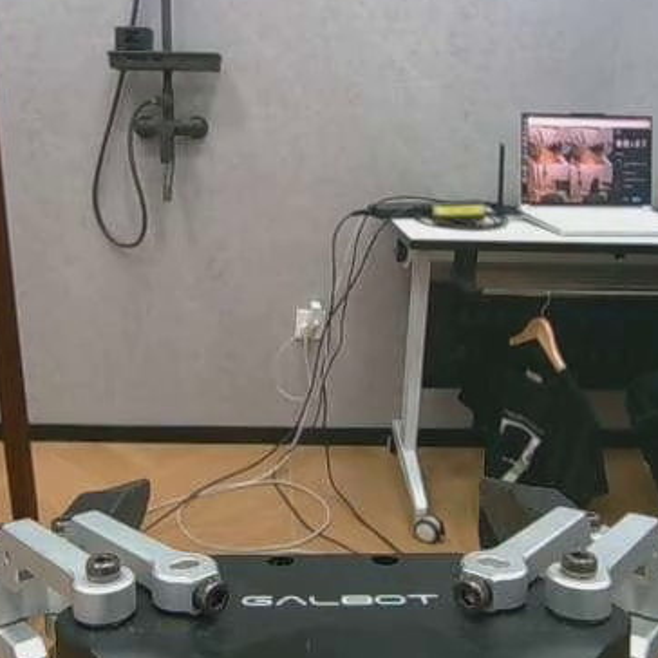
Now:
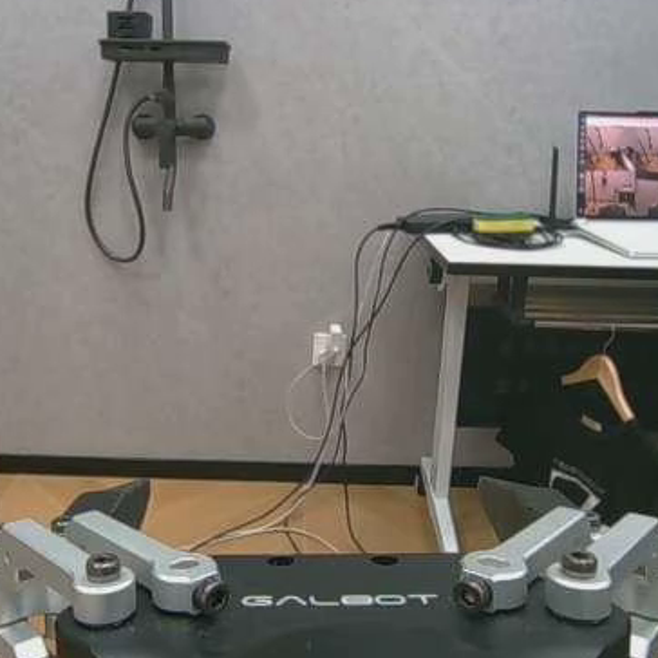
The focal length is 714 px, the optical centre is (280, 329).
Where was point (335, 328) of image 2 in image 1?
[315, 304]
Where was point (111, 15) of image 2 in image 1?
[118, 30]
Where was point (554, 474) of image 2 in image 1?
[504, 422]
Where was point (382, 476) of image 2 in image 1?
[358, 437]
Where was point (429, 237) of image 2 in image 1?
[395, 221]
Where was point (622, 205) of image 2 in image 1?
[560, 193]
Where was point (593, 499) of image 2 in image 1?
[535, 440]
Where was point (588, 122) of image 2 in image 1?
[529, 122]
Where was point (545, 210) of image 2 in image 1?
[494, 198]
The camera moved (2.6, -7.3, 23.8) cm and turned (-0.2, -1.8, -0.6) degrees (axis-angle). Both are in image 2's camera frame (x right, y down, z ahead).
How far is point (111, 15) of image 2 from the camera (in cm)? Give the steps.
In image 1: (118, 30)
Lens distortion: small
With the camera's turn undone = (118, 30) rotated by (0.2, 1.8, 0.6) degrees = (144, 27)
Parallax in x = 144 - 111 = 33 px
Pixels from centre = 144 - 280 = -136 px
Depth = (focal length × move right - pixels from centre × move ahead) / parallax = (714 × 2.6 - (-136) × 23.8) / 33 = (1856.4 - (-3236.8)) / 33 = 5093.2 / 33 = 154.3 cm
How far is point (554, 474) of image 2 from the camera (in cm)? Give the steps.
In image 1: (504, 422)
Lens distortion: small
With the camera's turn undone = (504, 422) rotated by (0.2, 1.8, 0.6) degrees = (528, 423)
Parallax in y = 423 - 474 = -51 px
Pixels from centre = 423 - 329 = 94 px
Depth = (focal length × move down - pixels from centre × move ahead) / parallax = (714 × (-7.3) - 94 × 23.8) / (-51) = (-5212.2 - 2237.2) / (-51) = -7449.4 / (-51) = 146.1 cm
